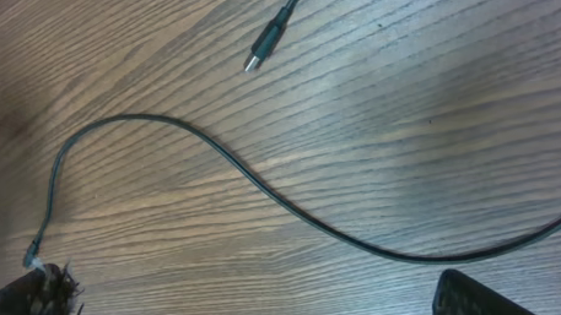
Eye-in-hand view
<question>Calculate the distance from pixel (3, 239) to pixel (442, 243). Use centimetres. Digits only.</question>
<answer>45.1</answer>
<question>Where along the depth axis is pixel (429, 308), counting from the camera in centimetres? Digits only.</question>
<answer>29.6</answer>
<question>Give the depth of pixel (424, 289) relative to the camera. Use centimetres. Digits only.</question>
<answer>29.3</answer>
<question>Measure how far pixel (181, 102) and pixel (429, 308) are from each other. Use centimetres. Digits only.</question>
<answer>24.1</answer>
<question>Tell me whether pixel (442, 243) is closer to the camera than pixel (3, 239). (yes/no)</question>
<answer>Yes</answer>
